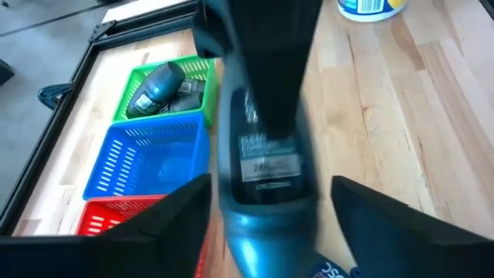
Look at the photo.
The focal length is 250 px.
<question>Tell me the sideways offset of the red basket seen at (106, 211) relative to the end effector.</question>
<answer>Maybe 191 mm to the left.</answer>
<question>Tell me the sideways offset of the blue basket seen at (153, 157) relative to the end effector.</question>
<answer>Maybe 161 mm to the left.</answer>
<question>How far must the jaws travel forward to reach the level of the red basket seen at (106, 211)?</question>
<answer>168 mm in the pointing direction.</answer>
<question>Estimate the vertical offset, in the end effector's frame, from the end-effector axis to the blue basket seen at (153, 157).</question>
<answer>Shift 101 mm down.</answer>
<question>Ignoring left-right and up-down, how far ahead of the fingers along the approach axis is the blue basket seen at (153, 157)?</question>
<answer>261 mm or so.</answer>
